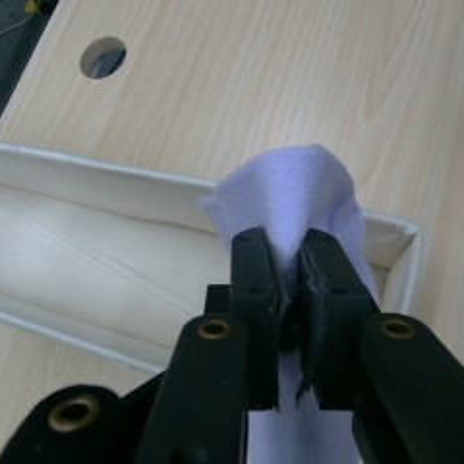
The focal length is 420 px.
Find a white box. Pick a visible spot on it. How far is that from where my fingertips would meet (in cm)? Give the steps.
Where the fingertips would meet: at (285, 260), depth ≈ 11.4 cm
White box: at (60, 242), depth ≈ 33.5 cm
Ahead = object depth − fingertip depth = 33.5 − 11.4 = 22.1 cm
Right of the fingertips ≈ -16.0 cm
Down from the fingertips ≈ 0.1 cm
Total distance = √(ahead² + right² + down²) = √(22.1² + (-16.0)² + 0.1²) = 27.3 cm
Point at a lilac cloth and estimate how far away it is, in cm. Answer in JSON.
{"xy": [287, 194], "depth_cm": 11.1}
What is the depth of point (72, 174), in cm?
27.4
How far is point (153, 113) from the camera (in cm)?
37.2
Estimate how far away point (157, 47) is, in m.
0.40
